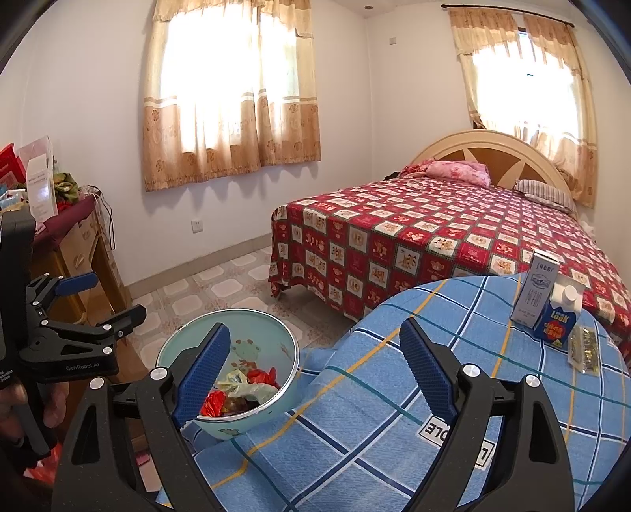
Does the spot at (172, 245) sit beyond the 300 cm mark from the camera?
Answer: no
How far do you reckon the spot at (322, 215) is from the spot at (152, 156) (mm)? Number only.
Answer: 1153
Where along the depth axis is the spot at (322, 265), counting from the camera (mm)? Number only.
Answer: 1034
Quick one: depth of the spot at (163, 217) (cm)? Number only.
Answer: 143.4
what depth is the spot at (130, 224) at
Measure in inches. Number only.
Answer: 50.0
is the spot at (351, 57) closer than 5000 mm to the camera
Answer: yes
